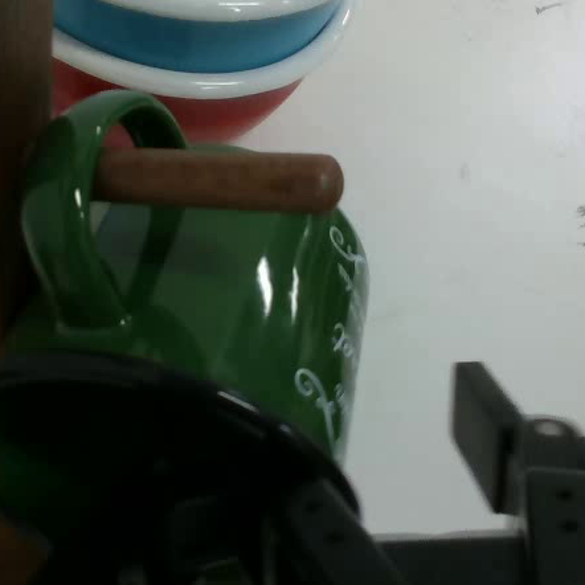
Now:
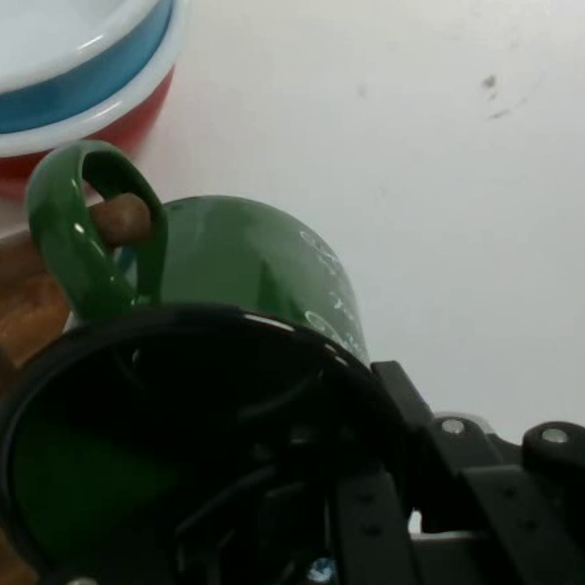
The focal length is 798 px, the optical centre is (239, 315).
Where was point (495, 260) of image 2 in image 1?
[551, 384]
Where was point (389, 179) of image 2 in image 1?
[467, 266]
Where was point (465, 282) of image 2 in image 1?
[516, 395]
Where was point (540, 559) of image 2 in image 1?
on the gripper
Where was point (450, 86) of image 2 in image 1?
[547, 201]
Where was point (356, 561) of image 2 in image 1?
on the gripper
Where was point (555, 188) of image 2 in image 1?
out of view
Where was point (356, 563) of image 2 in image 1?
on the gripper
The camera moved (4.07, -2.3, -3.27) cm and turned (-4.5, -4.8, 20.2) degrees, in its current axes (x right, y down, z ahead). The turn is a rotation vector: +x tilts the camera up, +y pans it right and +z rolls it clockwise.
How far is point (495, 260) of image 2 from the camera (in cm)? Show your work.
Match in image 1: (551, 384)
Lens distortion: small
Without the rotation = (551, 384) rotated by (4.5, 4.8, -20.2) degrees = (624, 196)
Shift in x = 624 − 495 = 129 px
Pixels from centre = 624 − 239 = 385 px
Depth = (focal length × move right − pixels from centre × move ahead) / shift = (798 × 4.07 − 385 × (-3.27)) / 129 = (3247.86 − (-1258.95)) / 129 = 4506.81 / 129 = 34.9 cm
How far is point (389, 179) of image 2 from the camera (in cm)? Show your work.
Match in image 1: (467, 266)
Lens distortion: small
Without the rotation = (467, 266) rotated by (4.5, 4.8, -20.2) degrees = (499, 111)
Shift in x = 499 − 389 = 110 px
Pixels from centre = 499 − 239 = 260 px
Depth = (focal length × move right − pixels from centre × move ahead) / shift = (798 × 4.07 − 260 × (-3.27)) / 110 = (3247.86 − (-850.2)) / 110 = 4098.06 / 110 = 37.3 cm
